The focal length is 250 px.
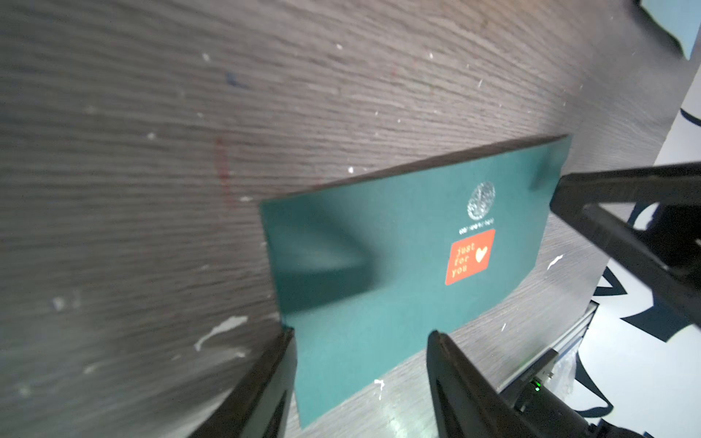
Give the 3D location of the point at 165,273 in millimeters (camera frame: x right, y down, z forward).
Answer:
(-51, 16, 66)

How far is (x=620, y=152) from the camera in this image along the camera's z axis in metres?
0.25

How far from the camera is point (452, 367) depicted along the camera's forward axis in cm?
7.3

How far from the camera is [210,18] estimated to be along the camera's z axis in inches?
2.16

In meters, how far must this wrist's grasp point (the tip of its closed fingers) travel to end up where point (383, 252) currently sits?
0.04

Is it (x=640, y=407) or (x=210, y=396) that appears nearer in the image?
(x=210, y=396)

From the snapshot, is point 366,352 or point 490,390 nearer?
point 490,390

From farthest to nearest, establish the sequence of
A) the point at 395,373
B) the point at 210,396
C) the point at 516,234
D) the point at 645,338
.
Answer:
1. the point at 645,338
2. the point at 516,234
3. the point at 395,373
4. the point at 210,396

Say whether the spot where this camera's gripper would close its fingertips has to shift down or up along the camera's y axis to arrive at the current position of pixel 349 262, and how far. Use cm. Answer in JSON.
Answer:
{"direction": "up", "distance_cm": 3.1}

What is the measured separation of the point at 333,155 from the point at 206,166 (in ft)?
0.12

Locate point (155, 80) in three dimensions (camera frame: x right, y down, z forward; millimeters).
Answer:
(-44, -27, 53)

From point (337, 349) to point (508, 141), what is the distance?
13.2 centimetres

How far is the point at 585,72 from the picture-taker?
15.7 centimetres

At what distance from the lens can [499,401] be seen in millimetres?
62

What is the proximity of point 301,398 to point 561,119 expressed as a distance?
0.691 feet

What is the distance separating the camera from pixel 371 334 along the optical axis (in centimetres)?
12.0

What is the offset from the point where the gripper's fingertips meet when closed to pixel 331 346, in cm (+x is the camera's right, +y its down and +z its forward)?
(-1.1, 0.5, 1.2)

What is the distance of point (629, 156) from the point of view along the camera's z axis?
0.914 feet

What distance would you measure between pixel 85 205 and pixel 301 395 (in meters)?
0.10

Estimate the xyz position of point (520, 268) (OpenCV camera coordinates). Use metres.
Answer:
(0.132, 0.043, 0.196)

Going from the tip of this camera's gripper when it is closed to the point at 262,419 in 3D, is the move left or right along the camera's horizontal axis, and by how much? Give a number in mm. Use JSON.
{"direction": "left", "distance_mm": 26}

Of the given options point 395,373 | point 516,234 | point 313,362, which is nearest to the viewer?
point 313,362

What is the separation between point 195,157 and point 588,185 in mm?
172

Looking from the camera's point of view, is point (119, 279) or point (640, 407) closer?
point (119, 279)

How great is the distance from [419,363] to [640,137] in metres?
0.35

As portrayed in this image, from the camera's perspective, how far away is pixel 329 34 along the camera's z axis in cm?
6.9

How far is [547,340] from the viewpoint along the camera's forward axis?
0.35 meters
